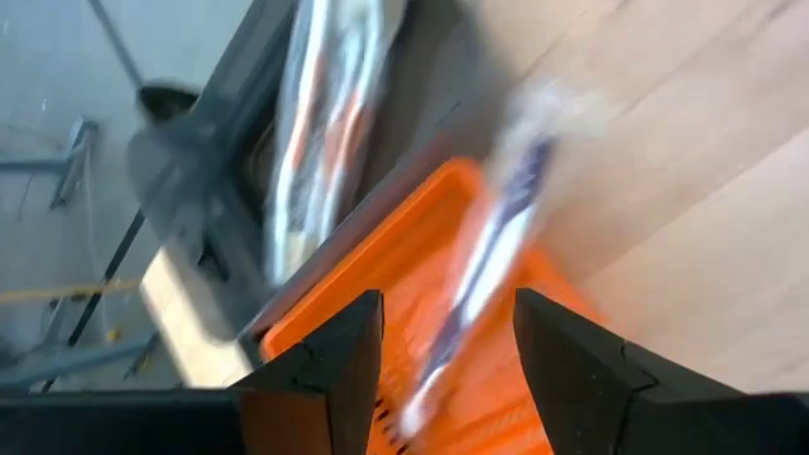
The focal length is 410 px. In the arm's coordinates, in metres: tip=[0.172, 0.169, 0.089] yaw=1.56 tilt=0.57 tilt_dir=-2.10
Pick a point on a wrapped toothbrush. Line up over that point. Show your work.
Wrapped toothbrush: pixel (474, 285)
Where the gripper would land: (496, 275)
Error right in the image ≈ -0.009 m
Error up in the image ≈ -0.004 m
Image right, in the arm's axes = (cos(yaw), sin(yaw)) = (cos(1.56), sin(1.56)) = (0.011, 1.000)
Image up, in the arm's axes = (-sin(yaw), cos(yaw)) = (-1.000, 0.011)
Move = error right × image right + error up × image up = -0.009 × (0.011, 1.000) + (-0.004) × (-1.000, 0.011) = (0.004, -0.009) m
New position = tip + move = (0.172, 0.169) + (0.004, -0.009) = (0.176, 0.160) m
Length of the move = √(0.004² + (-0.009)²) = 0.010 m
Lined up already (within 0.02 m)? 0.010 < 0.02, so yes
